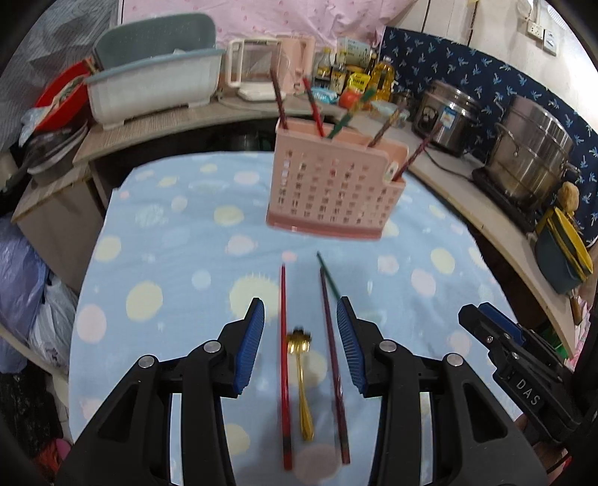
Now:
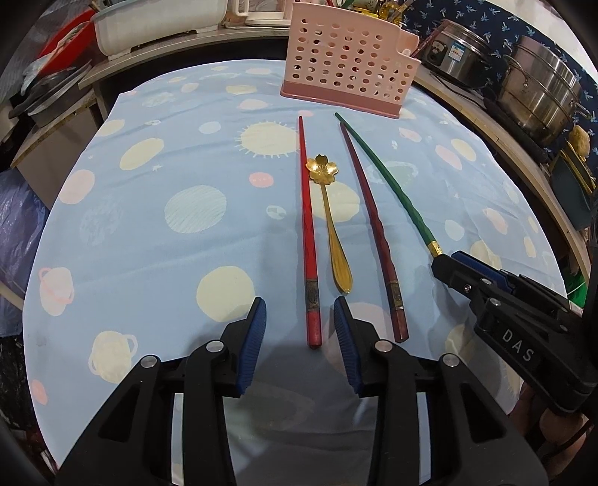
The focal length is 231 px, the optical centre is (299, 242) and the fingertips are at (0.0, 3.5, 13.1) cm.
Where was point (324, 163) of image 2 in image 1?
[299, 340]
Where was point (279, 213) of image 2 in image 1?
[264, 384]
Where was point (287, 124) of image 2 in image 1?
[270, 277]
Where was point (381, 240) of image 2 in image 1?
[340, 405]
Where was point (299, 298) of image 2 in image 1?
[278, 444]
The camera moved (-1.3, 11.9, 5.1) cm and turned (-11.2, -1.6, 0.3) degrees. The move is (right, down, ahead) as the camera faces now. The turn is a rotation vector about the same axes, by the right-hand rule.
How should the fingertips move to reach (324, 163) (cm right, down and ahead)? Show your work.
In image 1: (299, 340)
Lens distortion: too large to triangulate
Depth by eye ≈ 18.5 cm
Right of the camera ≈ 2.1 cm
Down from the camera ≈ -6.6 cm
From the fingertips = (right, down, depth) − fingertips = (2.1, -6.6, 18.5) − (0.0, 3.5, 13.1) = (2.1, -10.1, 5.4) cm
Between the fingers? no
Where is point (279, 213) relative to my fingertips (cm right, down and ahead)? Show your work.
In image 1: (264, 384)
Lens distortion: too large to triangulate
Depth by eye ≈ 16.4 cm
Right of the camera = (x − centre x) × depth / focal length = (279 − 299) × 16.4 / 231 = -1.4 cm
Down from the camera = (y − centre y) × depth / focal length = (213 − 242) × 16.4 / 231 = -2.1 cm
From the fingertips = (right, down, depth) − fingertips = (-1.4, -2.1, 16.4) − (0.0, 3.5, 13.1) = (-1.4, -5.6, 3.3) cm
Between the fingers? no
